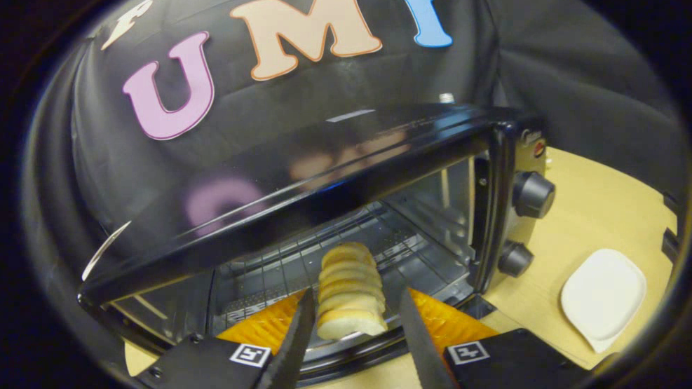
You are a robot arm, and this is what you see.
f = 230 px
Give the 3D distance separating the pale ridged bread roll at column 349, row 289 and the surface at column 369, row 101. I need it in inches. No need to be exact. 22in or so.
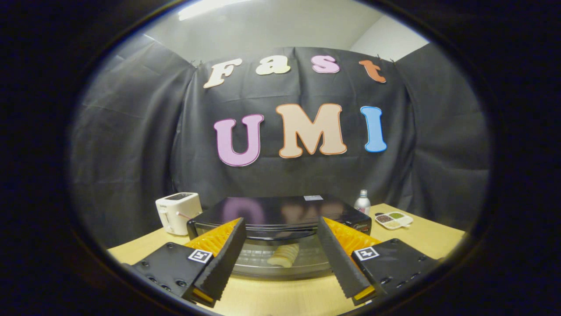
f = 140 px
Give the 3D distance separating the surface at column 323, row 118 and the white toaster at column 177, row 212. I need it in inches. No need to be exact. 31in or so.
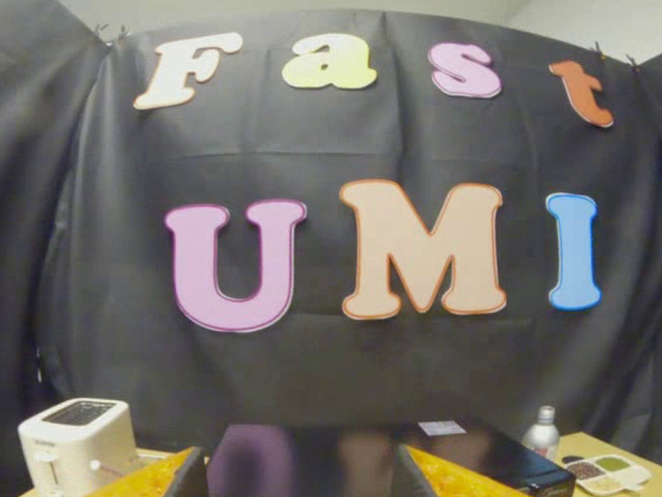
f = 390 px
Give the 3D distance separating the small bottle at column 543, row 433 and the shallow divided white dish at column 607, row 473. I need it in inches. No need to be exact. 8in or so.
